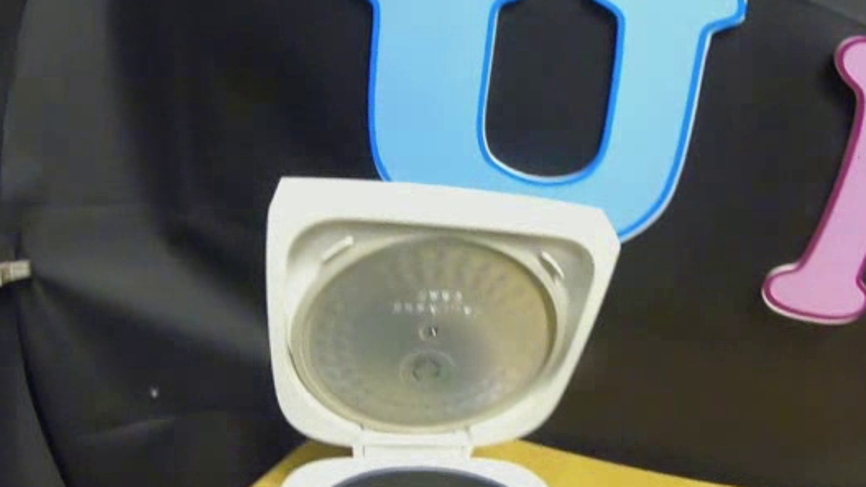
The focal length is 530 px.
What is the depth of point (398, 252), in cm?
33.5
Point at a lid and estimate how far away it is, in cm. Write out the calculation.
Pixel: (437, 285)
Edge pixels: (268, 309), (590, 325)
Apparent size = sqrt((590 - 268)**2 + (325 - 309)**2) = 322 px
Actual size ~ 23.5 cm
Distance from the camera = focal length * actual size / apparent size = 530 * 23.5 / 322 = 38.7 cm
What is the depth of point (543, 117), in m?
0.418
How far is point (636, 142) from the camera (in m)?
0.405
